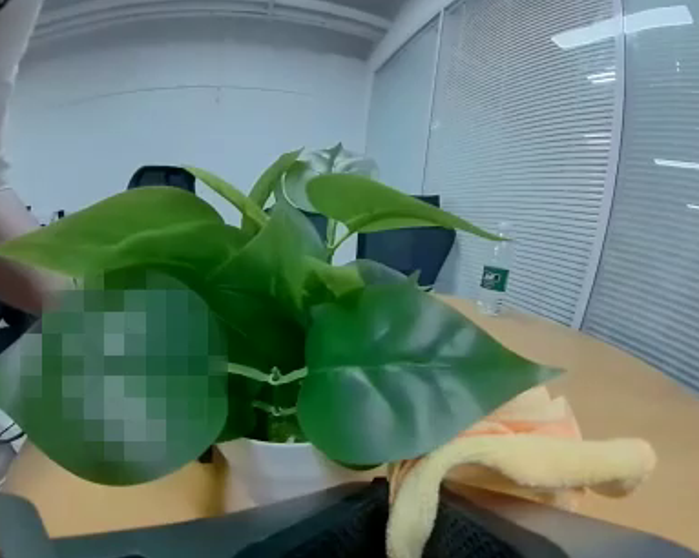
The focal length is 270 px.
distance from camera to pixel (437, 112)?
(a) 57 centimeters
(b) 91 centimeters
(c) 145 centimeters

(c)

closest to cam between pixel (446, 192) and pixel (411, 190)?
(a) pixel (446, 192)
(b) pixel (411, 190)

(a)

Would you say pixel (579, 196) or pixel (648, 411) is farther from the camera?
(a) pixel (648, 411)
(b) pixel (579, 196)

(b)

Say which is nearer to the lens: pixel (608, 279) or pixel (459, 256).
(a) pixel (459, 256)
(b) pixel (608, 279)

(b)

